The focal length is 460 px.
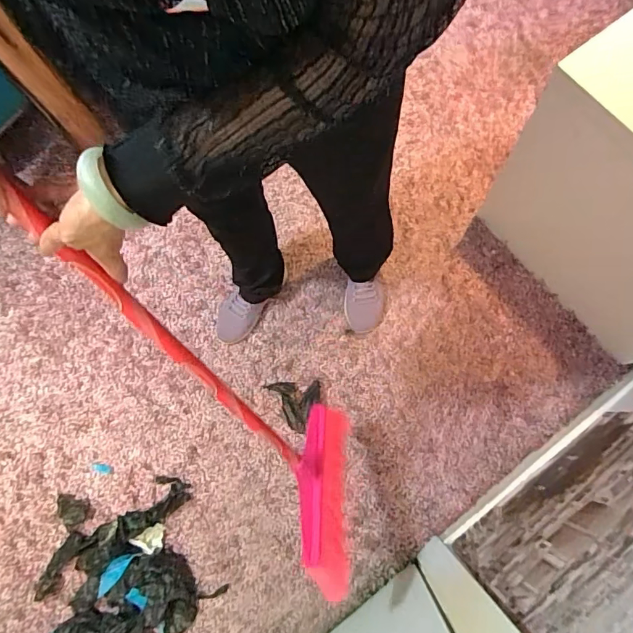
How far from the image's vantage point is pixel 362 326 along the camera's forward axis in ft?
3.662

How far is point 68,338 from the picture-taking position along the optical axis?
115.8 centimetres

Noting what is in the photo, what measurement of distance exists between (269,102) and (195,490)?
37.10 inches

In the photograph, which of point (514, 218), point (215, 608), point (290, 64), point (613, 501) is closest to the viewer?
point (290, 64)

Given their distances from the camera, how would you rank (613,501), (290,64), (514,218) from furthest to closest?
(514,218) → (613,501) → (290,64)

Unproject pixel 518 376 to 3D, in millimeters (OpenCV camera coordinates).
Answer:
(472, 141, 1055)

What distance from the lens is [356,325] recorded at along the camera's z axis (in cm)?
111.7

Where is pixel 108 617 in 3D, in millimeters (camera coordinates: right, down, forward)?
(-434, 632, 974)

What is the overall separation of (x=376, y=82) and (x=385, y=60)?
0.051ft

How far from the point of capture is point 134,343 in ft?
3.748

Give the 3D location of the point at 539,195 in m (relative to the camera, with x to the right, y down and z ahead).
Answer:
(0.527, -0.283, 1.066)

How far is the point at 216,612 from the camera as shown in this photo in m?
0.996

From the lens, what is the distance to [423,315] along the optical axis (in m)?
1.116

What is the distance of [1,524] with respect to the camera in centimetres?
105.9

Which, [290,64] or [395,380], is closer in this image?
[290,64]

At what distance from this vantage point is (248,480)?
105.5cm

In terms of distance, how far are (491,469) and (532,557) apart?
1.165 feet

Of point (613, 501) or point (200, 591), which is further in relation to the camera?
point (200, 591)

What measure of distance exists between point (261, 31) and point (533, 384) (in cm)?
100.1

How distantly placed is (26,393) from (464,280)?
110.3 cm

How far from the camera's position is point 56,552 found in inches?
40.36

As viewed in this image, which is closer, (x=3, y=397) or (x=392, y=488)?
(x=392, y=488)

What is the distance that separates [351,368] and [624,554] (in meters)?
0.649
